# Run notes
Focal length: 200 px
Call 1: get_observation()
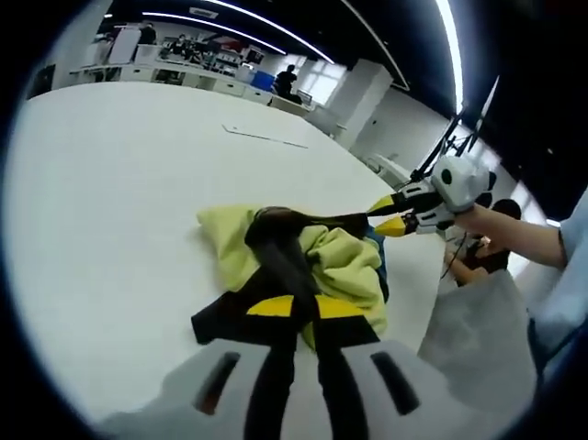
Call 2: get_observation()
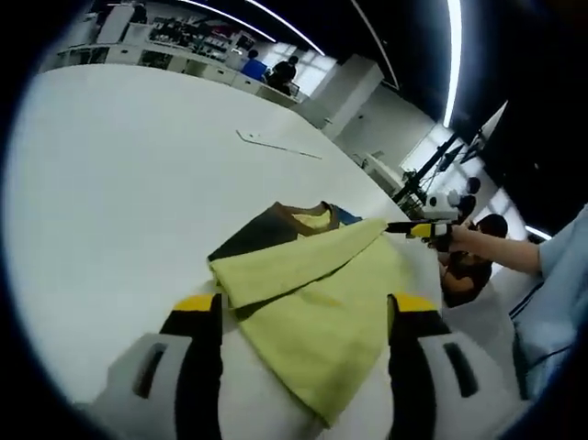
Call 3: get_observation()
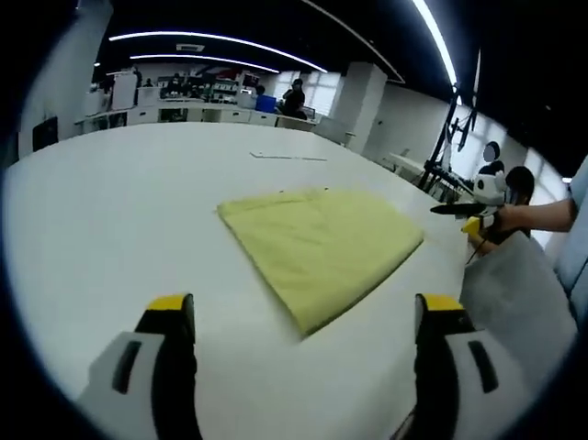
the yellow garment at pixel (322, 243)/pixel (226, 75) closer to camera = yellow garment at pixel (322, 243)
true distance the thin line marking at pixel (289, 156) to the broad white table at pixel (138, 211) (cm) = 46
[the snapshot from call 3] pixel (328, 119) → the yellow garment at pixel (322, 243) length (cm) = 310
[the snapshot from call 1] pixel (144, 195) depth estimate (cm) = 17
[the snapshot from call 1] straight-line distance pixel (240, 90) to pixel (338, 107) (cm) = 294
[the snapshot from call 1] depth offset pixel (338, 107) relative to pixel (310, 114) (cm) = 135
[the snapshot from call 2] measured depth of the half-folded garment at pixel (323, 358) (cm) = 13
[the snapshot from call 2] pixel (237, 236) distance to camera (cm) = 17
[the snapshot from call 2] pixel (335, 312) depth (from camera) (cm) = 18
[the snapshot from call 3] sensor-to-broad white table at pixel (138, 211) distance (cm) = 21
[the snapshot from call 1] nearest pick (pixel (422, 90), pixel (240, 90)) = pixel (240, 90)
